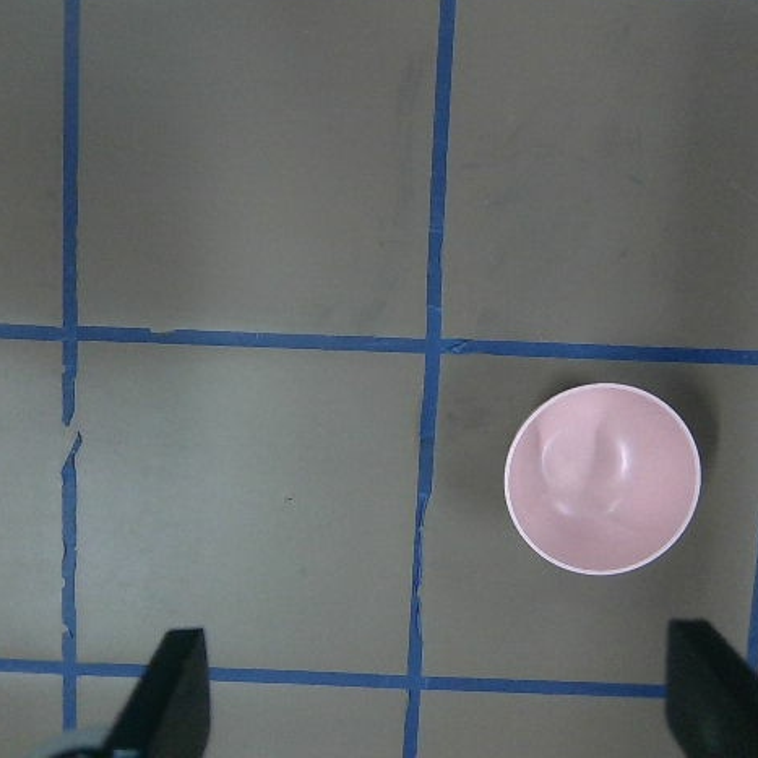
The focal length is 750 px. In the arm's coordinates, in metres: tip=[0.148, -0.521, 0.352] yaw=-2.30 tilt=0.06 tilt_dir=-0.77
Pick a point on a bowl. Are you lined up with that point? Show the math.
Bowl: pixel (602, 478)
Where the gripper would land: (398, 435)
Offset right in the picture ≈ 0.138 m
Offset up in the picture ≈ -0.032 m
Picture right, in the arm's axes = (cos(yaw), sin(yaw)) = (cos(-2.30), sin(-2.30)) = (-0.666, -0.746)
Picture up, in the arm's axes = (-sin(yaw), cos(yaw)) = (0.746, -0.666)
Move = offset right · picture right + offset up · picture up = 0.138 · (-0.666, -0.746) + (-0.032) · (0.746, -0.666) = (-0.116, -0.082) m
New position = tip + move = (0.148, -0.521) + (-0.116, -0.082) = (0.032, -0.603) m
Length of the move = √((-0.116)² + (-0.082)²) = 0.142 m
Lined up (within 0.02 m)? 0.142 ≥ 0.02, so no
